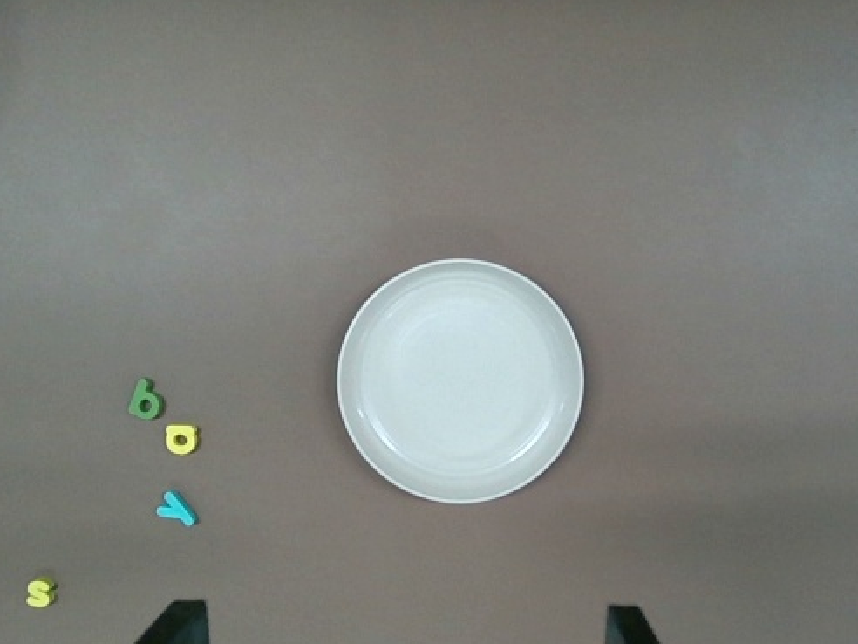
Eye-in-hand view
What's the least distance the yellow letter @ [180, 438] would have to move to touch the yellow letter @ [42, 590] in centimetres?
16 cm.
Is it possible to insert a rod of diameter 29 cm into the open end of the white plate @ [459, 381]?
No.
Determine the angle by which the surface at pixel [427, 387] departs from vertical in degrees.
88°.
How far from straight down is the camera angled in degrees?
4°.
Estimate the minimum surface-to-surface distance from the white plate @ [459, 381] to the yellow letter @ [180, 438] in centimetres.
13 cm.
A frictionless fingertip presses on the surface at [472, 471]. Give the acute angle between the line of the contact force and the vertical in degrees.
23°.
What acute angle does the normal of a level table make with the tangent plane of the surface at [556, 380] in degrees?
63°.
